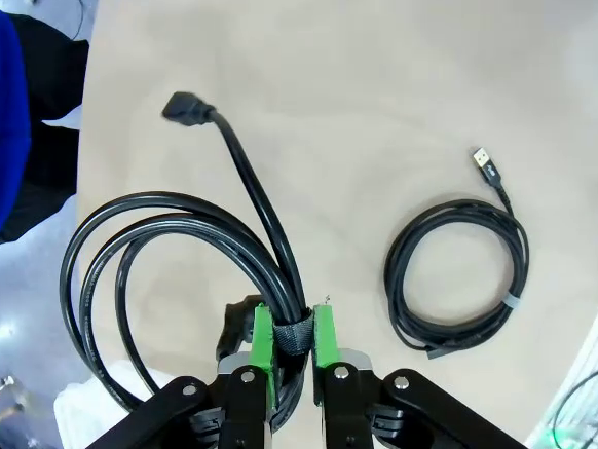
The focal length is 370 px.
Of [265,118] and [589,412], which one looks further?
[589,412]

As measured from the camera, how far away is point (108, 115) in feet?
1.105

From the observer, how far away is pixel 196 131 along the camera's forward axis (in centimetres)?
32.7

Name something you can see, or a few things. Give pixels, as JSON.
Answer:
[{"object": "coiled power cable", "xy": [189, 216]}]

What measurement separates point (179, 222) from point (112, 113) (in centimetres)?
27.1

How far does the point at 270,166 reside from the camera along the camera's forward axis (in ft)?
1.068

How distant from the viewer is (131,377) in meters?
0.376

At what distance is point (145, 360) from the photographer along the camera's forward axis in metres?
0.410

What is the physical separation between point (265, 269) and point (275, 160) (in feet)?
0.657

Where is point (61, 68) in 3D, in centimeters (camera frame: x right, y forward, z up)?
(-39.8, 49.9, 26.6)

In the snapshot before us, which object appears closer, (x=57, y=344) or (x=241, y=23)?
(x=241, y=23)

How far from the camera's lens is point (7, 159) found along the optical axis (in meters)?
0.427

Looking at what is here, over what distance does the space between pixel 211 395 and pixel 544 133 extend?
332 mm

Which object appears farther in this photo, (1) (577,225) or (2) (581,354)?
(2) (581,354)

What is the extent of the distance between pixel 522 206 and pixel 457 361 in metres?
0.170

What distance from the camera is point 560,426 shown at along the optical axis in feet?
1.671

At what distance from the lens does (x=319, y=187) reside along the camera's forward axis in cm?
32.4

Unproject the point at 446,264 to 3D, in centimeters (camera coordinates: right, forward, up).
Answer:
(13.5, 32.2, -3.6)
